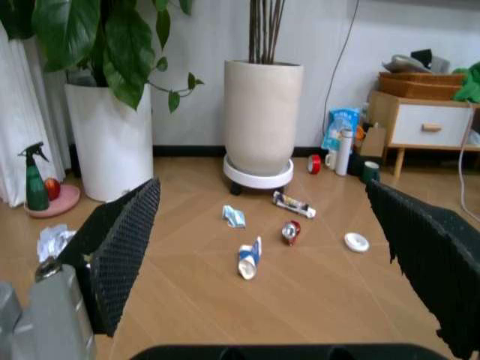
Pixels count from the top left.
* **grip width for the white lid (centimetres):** 10
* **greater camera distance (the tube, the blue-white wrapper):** tube
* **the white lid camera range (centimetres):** 100
